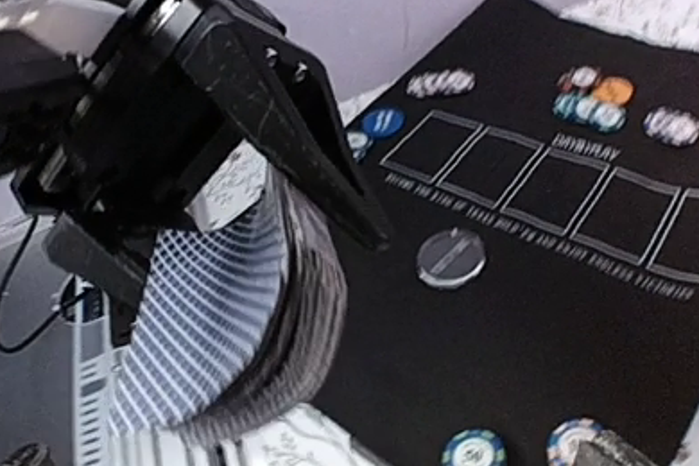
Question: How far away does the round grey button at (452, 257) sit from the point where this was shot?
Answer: around 53.2 centimetres

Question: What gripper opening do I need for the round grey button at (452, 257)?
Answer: around 6.0 centimetres

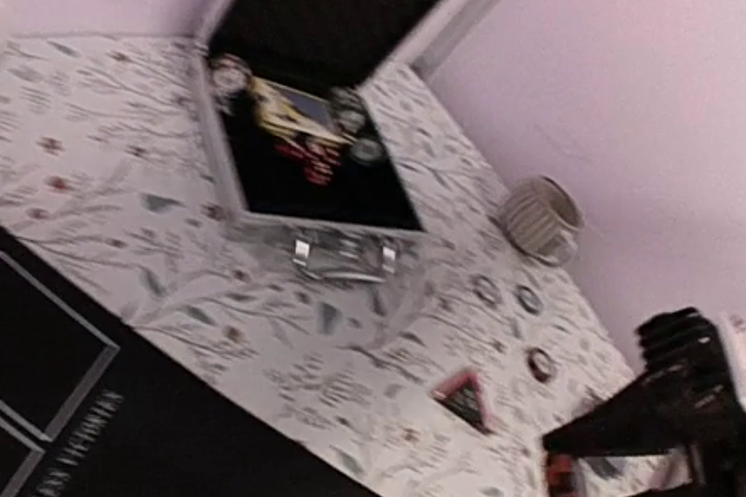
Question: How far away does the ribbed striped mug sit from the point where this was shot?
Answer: around 67.0 centimetres

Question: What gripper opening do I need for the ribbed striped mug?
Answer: around 11.3 centimetres

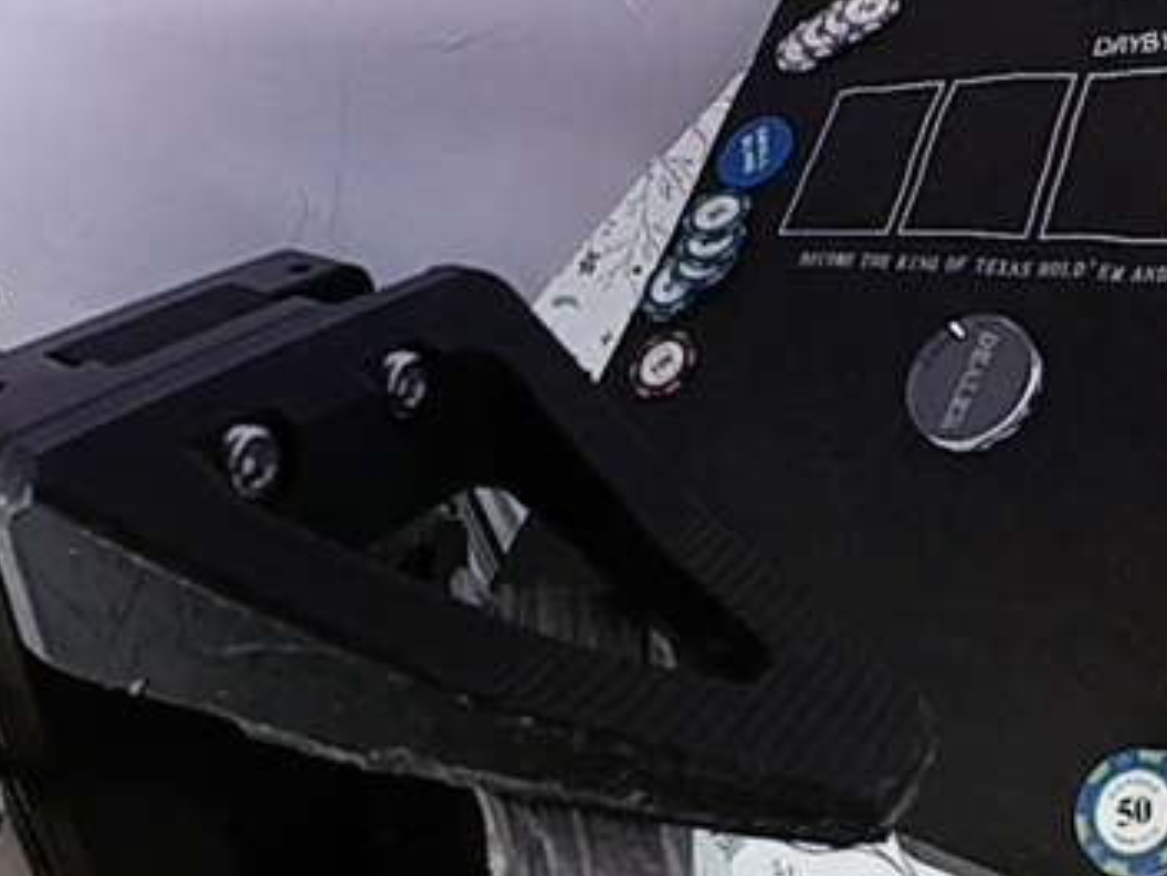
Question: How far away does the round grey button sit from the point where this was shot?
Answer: around 45.1 centimetres

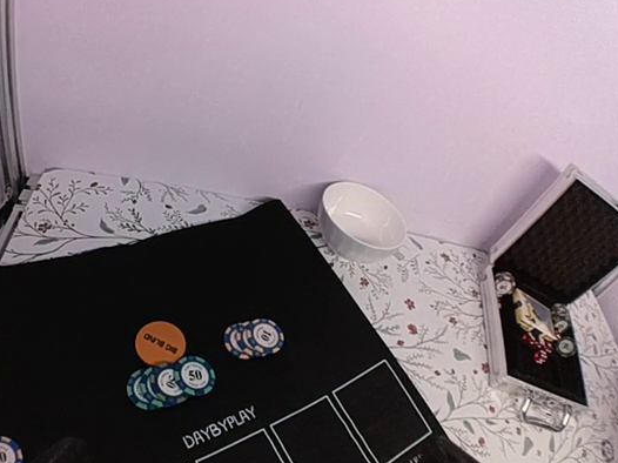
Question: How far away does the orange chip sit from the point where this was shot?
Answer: around 37.1 centimetres

